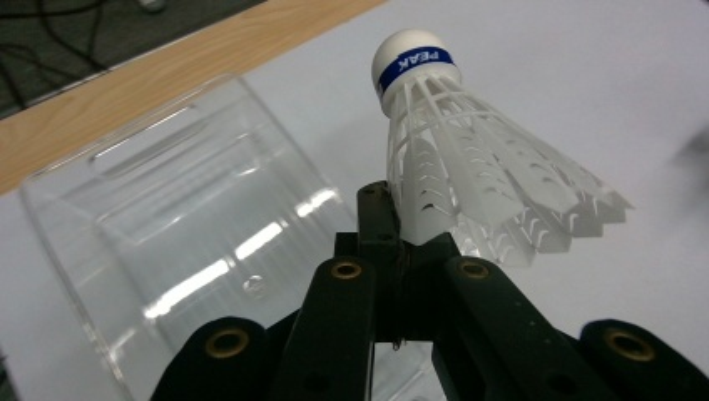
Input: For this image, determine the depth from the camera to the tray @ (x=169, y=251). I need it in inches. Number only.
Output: 11.3
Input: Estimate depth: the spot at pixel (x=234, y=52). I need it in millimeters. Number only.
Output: 383
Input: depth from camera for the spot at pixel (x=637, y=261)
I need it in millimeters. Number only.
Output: 314
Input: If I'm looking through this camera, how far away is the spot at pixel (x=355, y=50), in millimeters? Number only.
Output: 378
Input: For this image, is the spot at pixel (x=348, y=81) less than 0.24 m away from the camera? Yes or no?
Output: No
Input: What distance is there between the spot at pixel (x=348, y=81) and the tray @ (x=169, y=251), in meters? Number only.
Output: 0.226
